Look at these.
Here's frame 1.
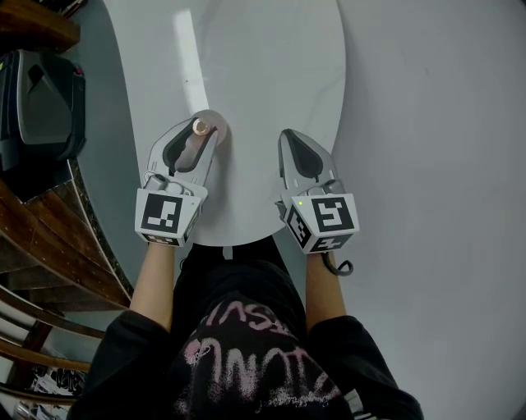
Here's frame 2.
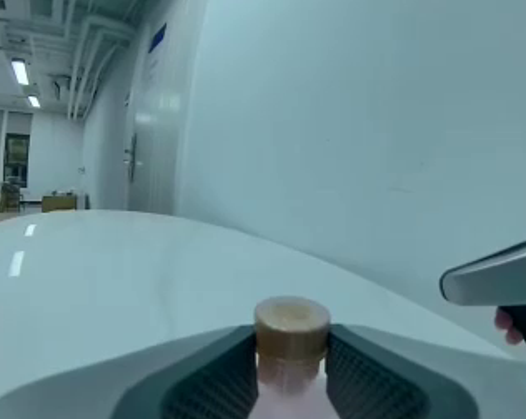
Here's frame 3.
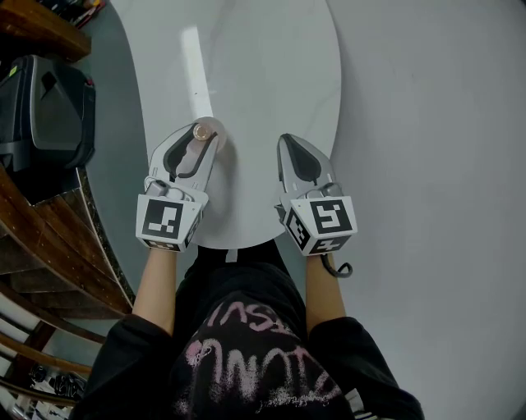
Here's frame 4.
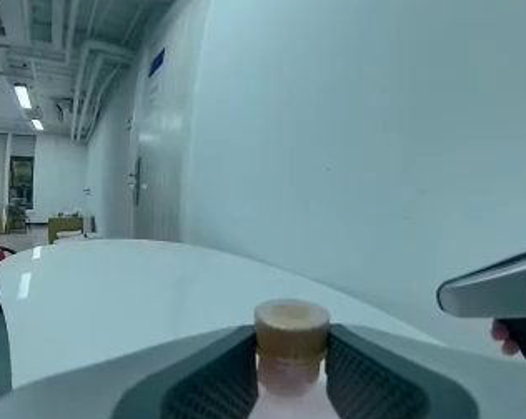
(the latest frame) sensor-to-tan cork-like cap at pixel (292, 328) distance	90 millimetres
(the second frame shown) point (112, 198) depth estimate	2142 millimetres
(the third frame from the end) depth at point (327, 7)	477 millimetres
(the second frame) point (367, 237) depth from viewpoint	437 millimetres
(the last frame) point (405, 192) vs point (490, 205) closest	Point (490, 205)
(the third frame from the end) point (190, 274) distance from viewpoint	388 millimetres
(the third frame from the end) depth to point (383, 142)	409 millimetres
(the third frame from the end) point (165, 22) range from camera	1291 millimetres
